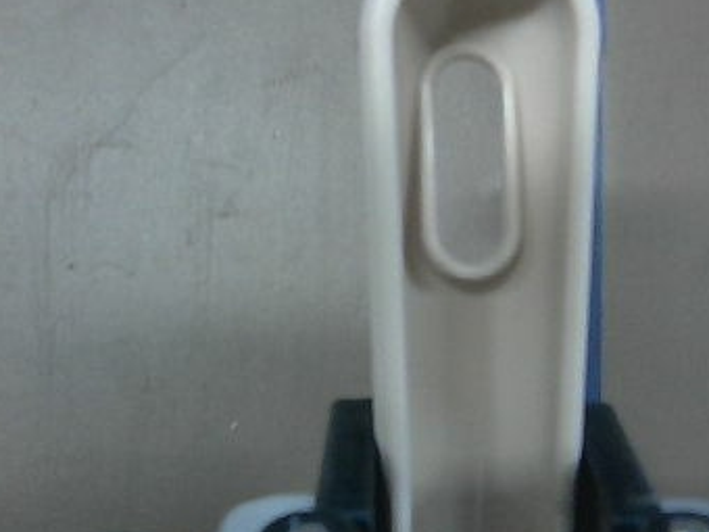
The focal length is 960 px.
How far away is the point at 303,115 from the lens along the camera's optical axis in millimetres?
244

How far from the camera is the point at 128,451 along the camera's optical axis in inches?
9.41

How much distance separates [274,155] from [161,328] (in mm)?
51

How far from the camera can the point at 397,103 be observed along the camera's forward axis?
0.14 meters

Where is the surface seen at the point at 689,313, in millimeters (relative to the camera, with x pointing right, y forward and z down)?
(81, 232, 12)

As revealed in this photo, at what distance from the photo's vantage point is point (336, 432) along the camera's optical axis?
0.471 ft

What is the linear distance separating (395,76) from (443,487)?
68 millimetres

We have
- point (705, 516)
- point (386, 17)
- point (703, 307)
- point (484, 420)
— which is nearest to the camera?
point (705, 516)

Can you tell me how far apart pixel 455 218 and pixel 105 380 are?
0.10 meters

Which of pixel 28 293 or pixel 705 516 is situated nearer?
pixel 705 516

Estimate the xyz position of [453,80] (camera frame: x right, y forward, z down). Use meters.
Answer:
(0.025, 0.240, -0.047)

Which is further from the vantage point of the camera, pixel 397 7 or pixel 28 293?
pixel 28 293

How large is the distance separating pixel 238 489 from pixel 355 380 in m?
0.04

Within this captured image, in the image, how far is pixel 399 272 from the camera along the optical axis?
0.14m

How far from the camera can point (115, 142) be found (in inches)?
9.67

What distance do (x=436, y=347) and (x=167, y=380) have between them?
0.10m

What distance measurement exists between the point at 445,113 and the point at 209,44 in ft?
0.21

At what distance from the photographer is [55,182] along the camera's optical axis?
24.6 centimetres

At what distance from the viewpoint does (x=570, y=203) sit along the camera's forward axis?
5.60 inches

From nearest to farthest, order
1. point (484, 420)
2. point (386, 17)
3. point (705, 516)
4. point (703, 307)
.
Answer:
1. point (705, 516)
2. point (386, 17)
3. point (484, 420)
4. point (703, 307)

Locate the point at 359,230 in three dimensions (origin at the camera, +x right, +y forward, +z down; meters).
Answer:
(0.001, 0.242, -0.009)

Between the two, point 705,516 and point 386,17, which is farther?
point 386,17

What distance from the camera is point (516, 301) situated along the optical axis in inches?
6.06
